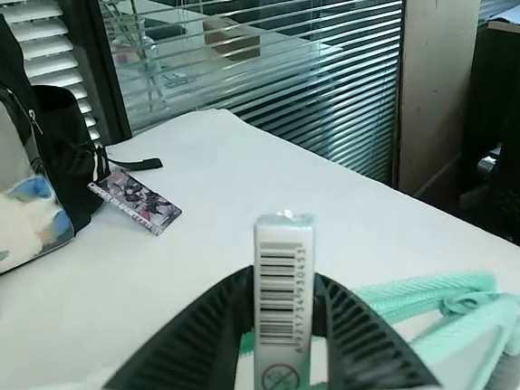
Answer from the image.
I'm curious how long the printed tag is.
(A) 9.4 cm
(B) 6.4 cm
A
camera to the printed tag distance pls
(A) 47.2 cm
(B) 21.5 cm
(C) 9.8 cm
A
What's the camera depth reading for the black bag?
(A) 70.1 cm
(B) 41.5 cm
B
